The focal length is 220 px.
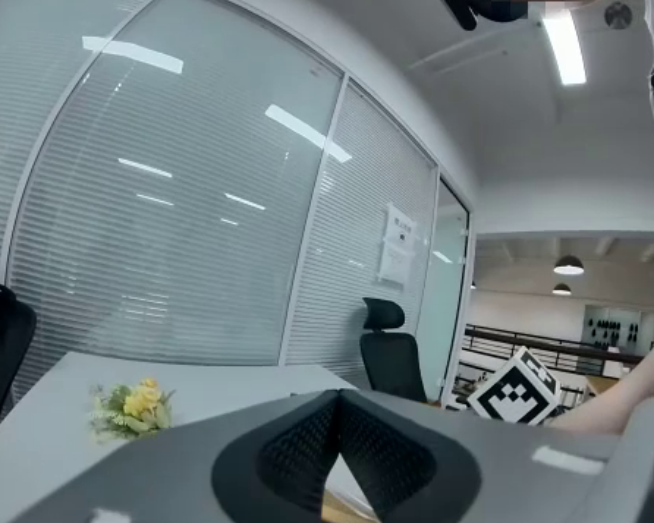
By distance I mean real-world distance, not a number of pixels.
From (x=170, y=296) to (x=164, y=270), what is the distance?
0.301 feet

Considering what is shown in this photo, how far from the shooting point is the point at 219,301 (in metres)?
0.77

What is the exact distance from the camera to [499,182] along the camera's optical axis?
7.838 ft

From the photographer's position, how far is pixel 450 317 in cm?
212.4

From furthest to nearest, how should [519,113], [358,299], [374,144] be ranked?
1. [519,113]
2. [374,144]
3. [358,299]

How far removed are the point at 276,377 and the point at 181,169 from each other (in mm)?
833

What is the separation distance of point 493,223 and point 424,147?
1493mm

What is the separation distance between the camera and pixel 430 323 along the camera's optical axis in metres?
1.79

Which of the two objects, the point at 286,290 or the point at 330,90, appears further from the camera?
the point at 330,90

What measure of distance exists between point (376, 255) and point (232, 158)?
0.90 meters

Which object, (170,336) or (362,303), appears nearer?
(170,336)

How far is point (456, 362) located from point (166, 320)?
273.8 cm

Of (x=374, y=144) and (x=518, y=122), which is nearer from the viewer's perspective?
(x=374, y=144)

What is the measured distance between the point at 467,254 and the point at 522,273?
12.901ft

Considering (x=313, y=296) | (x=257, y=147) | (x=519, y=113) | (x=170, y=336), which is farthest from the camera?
(x=519, y=113)

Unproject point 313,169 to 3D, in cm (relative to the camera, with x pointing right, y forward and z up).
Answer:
(-6.9, 102.9, 44.2)

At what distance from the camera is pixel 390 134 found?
141.2 cm

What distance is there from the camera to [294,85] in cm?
96.4

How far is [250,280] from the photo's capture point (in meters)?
0.85

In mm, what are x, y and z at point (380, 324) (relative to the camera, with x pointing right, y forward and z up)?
(284, 1120, -334)

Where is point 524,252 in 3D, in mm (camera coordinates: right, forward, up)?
(4877, 4363, 335)

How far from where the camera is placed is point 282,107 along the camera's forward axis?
36.55 inches

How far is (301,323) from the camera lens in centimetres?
98.0
